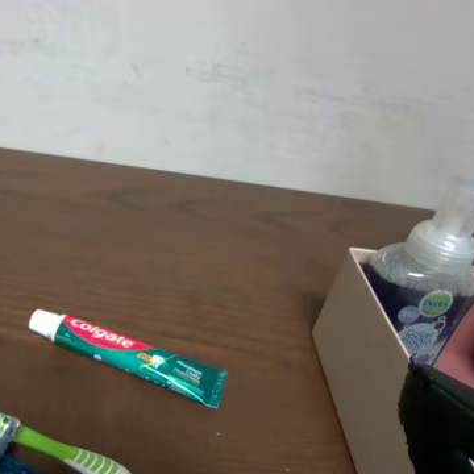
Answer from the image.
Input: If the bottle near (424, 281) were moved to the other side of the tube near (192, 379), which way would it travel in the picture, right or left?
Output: left
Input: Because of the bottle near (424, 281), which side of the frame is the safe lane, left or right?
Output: left
